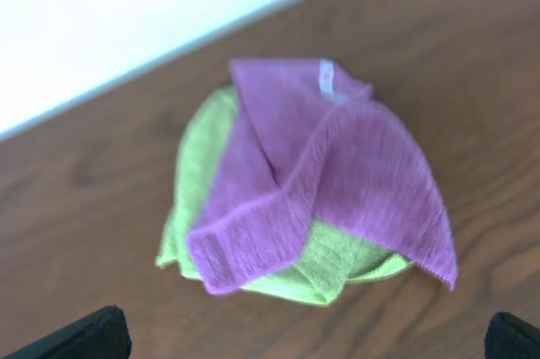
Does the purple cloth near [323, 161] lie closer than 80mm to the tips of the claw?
no
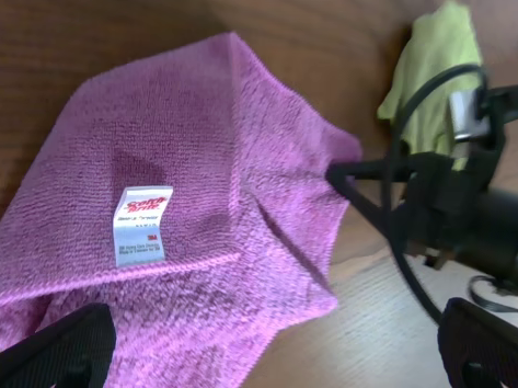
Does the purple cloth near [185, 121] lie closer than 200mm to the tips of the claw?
yes
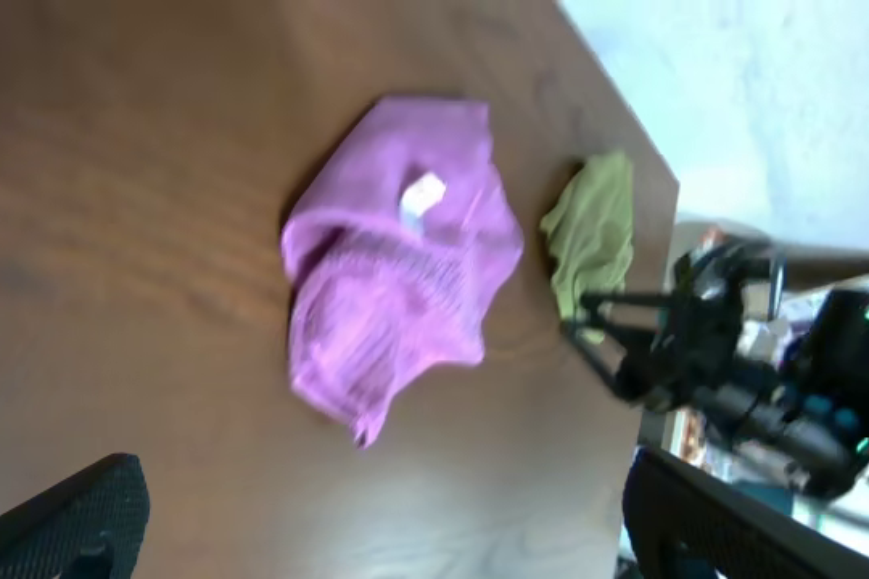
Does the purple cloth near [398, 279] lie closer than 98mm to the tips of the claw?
no
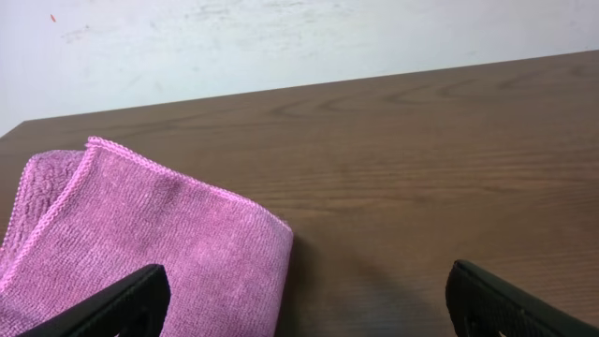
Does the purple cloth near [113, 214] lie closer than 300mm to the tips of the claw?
yes
